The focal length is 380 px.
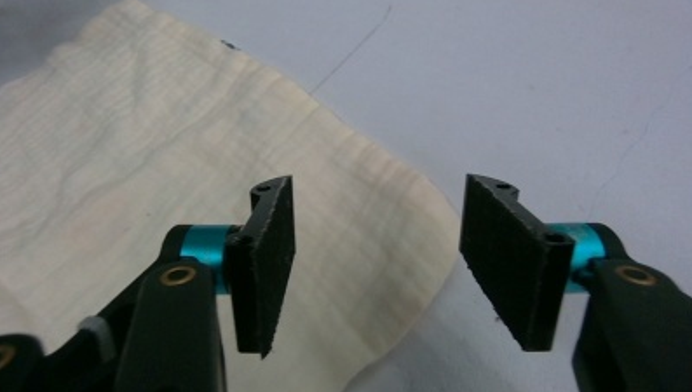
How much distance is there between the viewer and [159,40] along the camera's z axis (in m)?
0.231

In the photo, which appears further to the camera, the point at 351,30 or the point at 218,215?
the point at 351,30

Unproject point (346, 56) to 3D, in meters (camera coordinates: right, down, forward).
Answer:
(0.000, -0.073, 0.196)

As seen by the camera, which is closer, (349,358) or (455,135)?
(349,358)

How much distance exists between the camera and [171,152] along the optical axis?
189mm

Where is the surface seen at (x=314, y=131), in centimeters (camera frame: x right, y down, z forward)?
(-1.5, -3.0, 17.8)

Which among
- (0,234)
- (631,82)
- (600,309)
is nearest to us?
(600,309)

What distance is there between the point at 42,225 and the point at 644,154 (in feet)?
0.877

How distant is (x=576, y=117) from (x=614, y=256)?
0.339 ft

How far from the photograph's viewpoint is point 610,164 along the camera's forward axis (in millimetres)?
144

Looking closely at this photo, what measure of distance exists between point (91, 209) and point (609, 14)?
10.38 inches

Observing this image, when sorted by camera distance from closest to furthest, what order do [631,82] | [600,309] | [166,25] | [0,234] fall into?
[600,309] → [631,82] → [0,234] → [166,25]

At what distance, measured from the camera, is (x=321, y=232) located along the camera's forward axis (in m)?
0.154

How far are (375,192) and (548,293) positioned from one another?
0.304ft

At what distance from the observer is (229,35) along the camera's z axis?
220mm

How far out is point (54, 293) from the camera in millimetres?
164

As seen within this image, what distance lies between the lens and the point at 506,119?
16.2cm

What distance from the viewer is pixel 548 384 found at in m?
0.117

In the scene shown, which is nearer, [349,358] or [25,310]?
[349,358]

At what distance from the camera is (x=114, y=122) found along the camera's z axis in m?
0.206

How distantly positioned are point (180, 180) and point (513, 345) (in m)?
0.156

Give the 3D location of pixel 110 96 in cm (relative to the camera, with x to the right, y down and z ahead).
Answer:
(-13.7, -5.8, 21.6)

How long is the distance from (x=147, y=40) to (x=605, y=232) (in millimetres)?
259
